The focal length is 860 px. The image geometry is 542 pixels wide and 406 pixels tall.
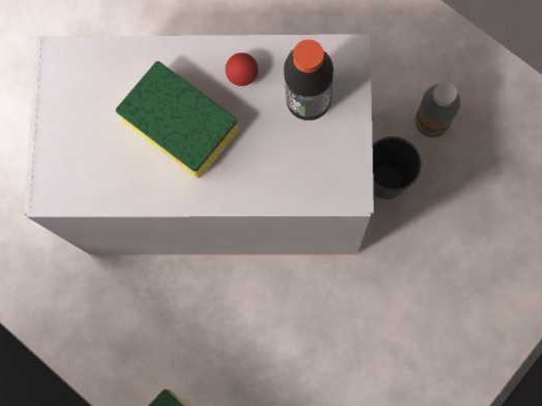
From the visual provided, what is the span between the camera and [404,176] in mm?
1227

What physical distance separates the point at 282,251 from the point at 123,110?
0.355m

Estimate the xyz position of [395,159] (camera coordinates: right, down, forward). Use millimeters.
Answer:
(176, -62, 1219)

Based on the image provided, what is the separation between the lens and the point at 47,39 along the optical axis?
1009 mm

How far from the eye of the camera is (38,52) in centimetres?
100.6

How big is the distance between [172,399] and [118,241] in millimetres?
227

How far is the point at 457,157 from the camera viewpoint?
125.0 cm

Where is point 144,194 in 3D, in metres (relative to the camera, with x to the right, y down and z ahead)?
(-0.141, -0.010, 0.966)

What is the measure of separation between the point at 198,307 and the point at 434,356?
13.22 inches

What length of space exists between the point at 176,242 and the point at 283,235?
0.152 metres

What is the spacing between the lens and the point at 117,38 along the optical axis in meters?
1.006

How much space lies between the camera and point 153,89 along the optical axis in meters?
0.951

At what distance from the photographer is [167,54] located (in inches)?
39.32

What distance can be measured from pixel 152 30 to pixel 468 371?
681 millimetres

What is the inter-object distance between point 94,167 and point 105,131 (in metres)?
0.043

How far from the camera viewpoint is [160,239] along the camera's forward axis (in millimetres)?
1108

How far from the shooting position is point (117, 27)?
1315 mm

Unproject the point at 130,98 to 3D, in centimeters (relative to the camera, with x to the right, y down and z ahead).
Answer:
(-15.3, -11.4, 95.0)
